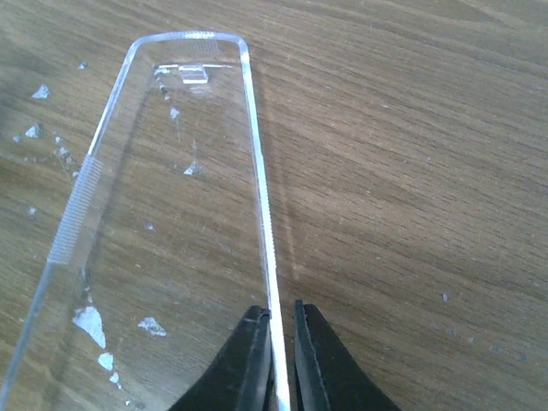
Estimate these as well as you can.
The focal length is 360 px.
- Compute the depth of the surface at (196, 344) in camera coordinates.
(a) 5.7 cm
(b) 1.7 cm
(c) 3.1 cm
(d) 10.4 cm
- d
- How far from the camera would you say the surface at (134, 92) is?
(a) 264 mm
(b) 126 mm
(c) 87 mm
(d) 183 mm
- b
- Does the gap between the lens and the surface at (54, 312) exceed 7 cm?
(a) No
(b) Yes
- b
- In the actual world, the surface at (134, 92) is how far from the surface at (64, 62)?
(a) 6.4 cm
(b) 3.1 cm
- b
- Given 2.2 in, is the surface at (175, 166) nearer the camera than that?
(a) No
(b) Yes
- a
